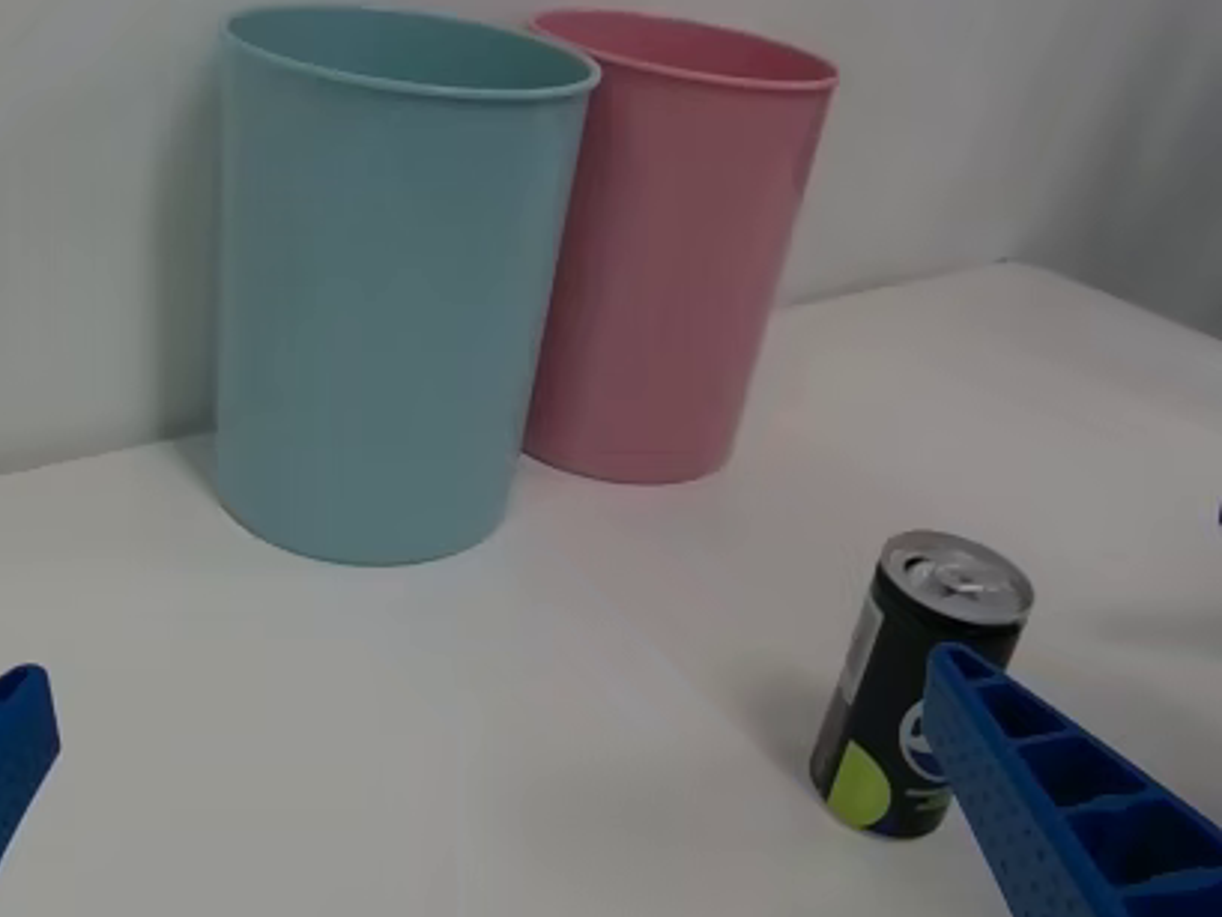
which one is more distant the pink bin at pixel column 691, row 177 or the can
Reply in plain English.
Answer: The pink bin, it's more distant.
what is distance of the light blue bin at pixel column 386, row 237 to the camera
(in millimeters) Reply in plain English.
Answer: Roughly 459 mm.
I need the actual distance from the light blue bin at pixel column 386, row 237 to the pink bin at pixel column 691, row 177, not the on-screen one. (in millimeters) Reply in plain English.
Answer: Best guess: 169 mm.
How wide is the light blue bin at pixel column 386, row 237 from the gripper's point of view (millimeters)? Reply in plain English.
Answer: I'd say 140 mm.
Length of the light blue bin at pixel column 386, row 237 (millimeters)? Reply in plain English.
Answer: 266 mm.
